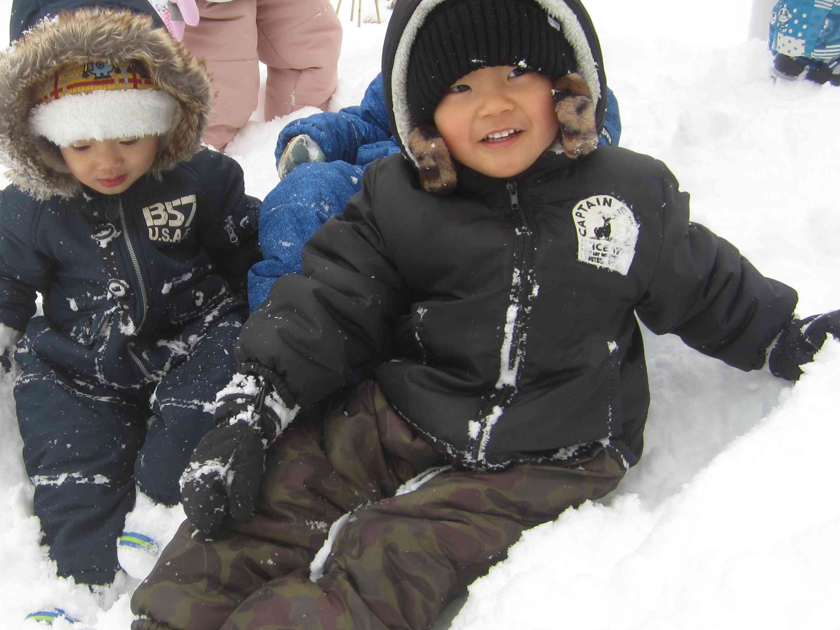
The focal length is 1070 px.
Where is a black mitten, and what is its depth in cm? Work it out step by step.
Pixel: (232, 458)
Endpoints: (202, 532), (264, 381)
Apparent span = √((264 - 202)² + (532 - 381)²) = 163 px
Actual span ≈ 17.4 cm
Distance = focal length · actual span / apparent span = 1070 · 17.4 / 163 = 114.2 cm
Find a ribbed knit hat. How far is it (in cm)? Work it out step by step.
Pixel: (481, 43)
Endpoints: (409, 67), (552, 19)
Apparent span = √((552 - 409)² + (67 - 19)²) = 151 px
Actual span ≈ 16.3 cm
Distance = focal length · actual span / apparent span = 1070 · 16.3 / 151 = 115.5 cm
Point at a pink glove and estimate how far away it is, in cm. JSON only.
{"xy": [172, 0], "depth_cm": 196.9}
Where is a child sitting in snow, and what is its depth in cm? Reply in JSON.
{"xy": [105, 260], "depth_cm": 141.4}
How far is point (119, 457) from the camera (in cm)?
138.2
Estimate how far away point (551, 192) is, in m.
1.202
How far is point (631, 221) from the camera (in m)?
1.201
